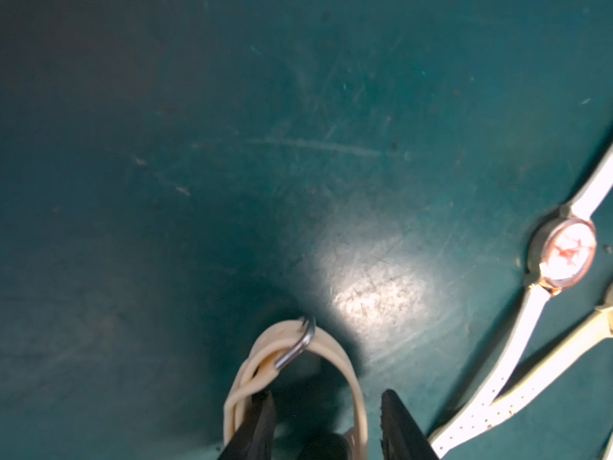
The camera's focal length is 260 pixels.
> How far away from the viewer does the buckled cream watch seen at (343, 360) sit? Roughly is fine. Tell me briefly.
About 4 in from the camera.
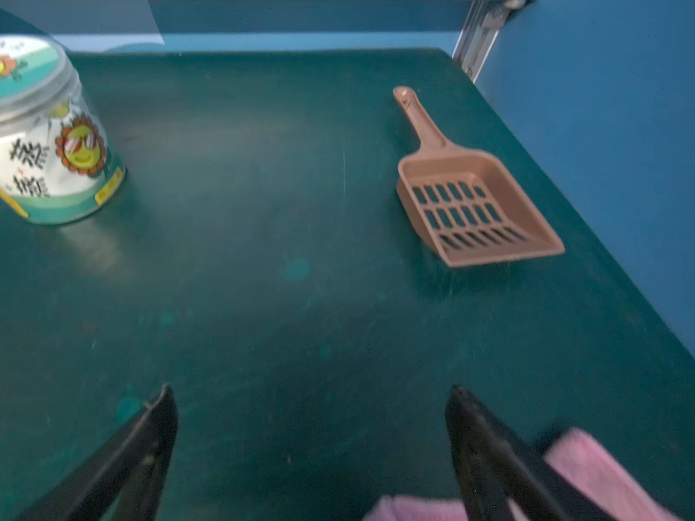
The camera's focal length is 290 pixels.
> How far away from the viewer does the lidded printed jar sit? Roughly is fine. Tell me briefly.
About 7 in from the camera.
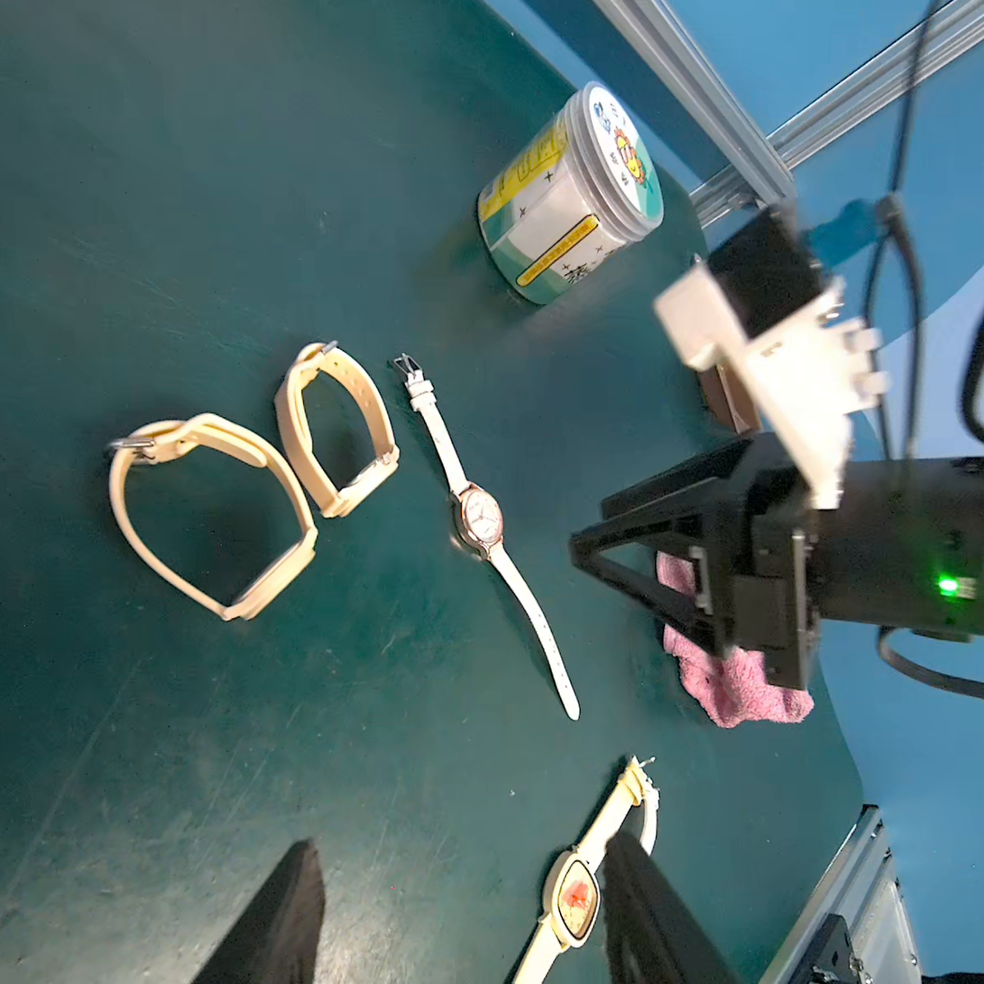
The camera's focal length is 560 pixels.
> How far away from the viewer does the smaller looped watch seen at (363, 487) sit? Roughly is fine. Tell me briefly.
About 8 in from the camera.
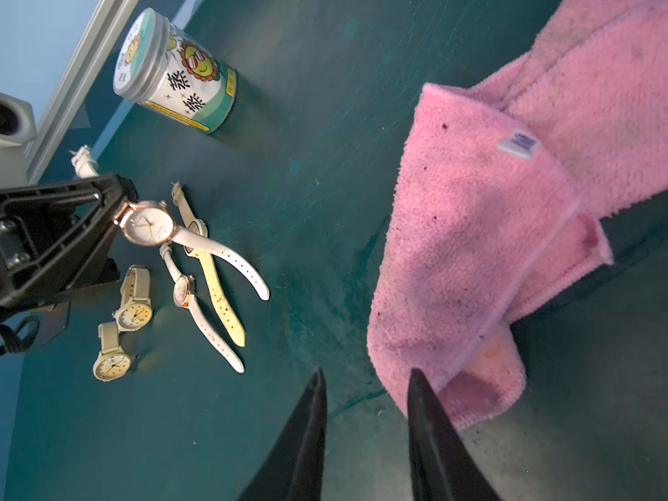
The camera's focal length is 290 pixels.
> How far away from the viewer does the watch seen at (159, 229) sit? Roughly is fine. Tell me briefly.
About 8 in from the camera.
